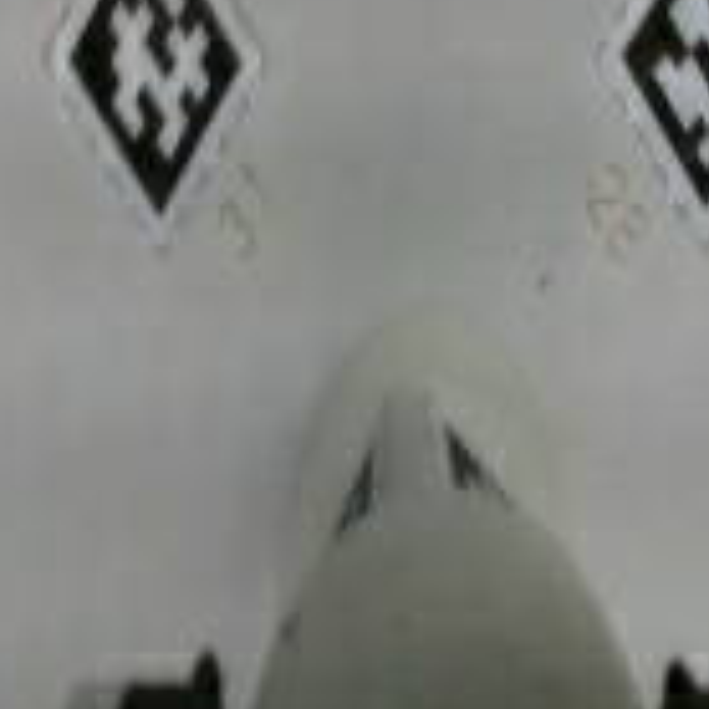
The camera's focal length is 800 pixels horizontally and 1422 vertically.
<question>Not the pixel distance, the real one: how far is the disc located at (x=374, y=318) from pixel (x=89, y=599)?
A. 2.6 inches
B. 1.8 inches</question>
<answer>A</answer>
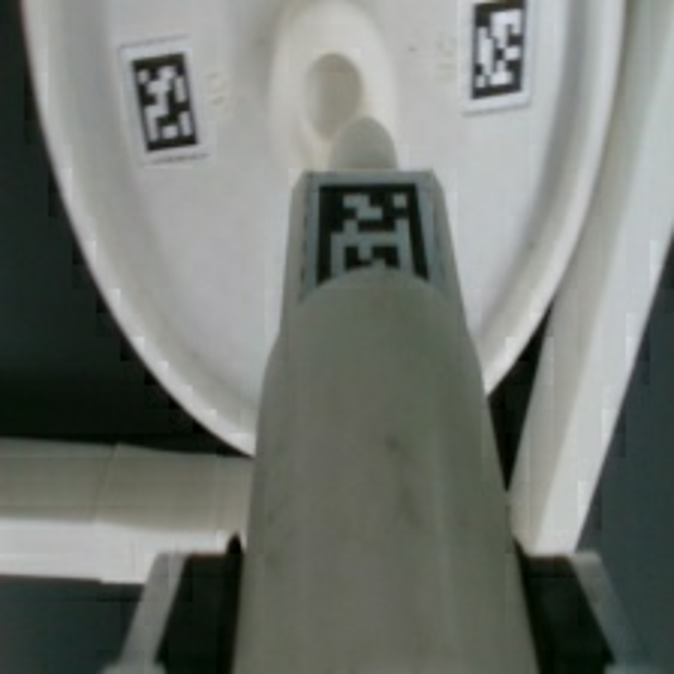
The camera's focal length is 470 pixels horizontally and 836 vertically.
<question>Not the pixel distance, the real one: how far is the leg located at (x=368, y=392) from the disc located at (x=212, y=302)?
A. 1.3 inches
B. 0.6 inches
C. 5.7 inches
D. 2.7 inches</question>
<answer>C</answer>
